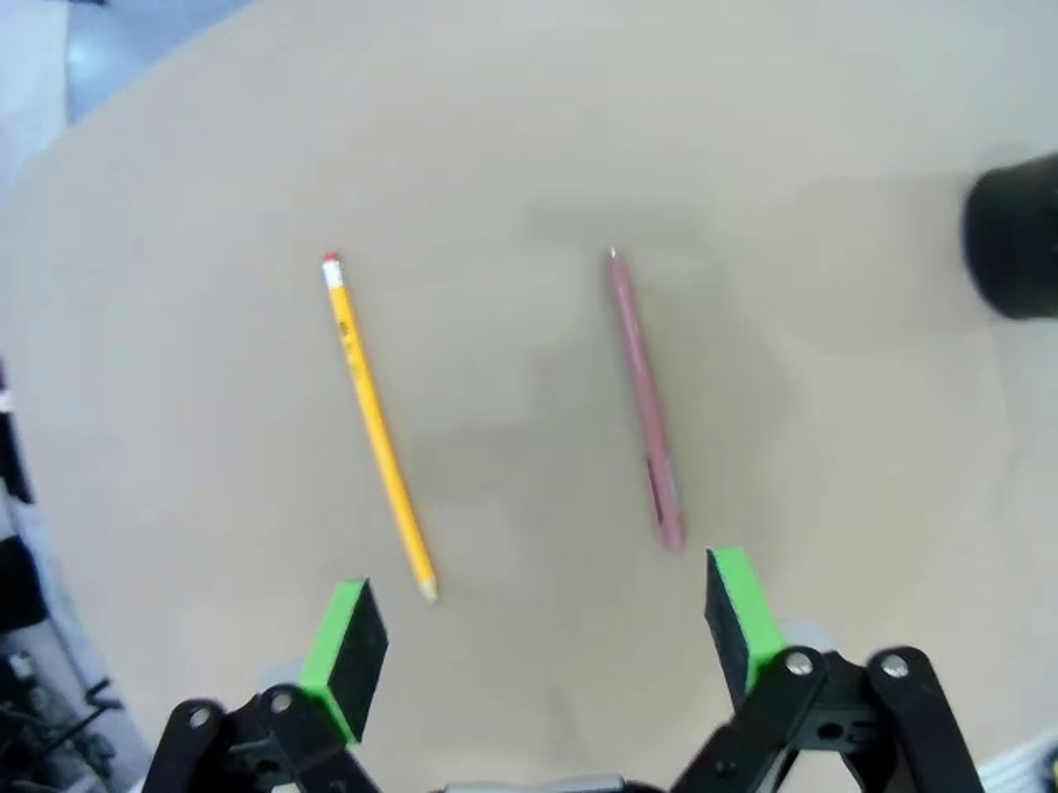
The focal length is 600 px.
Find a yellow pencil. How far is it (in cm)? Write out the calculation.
Position in the image: (333, 268)
Edge pixels: (325, 256), (430, 600)
Apparent size = sqrt((430 - 325)**2 + (600 - 256)**2) = 360 px
True size ~ 18.4 cm
Distance = focal length * true size / apparent size = 600 * 18.4 / 360 = 30.7 cm
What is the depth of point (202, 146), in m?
0.285
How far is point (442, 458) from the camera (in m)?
0.293
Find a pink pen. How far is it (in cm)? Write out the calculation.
Position in the image: (658, 463)
Edge pixels: (619, 257), (675, 550)
Apparent size = sqrt((675 - 619)**2 + (550 - 257)**2) = 298 px
True size ~ 14.2 cm
Distance = focal length * true size / apparent size = 600 * 14.2 / 298 = 28.6 cm
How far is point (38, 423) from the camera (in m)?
0.329
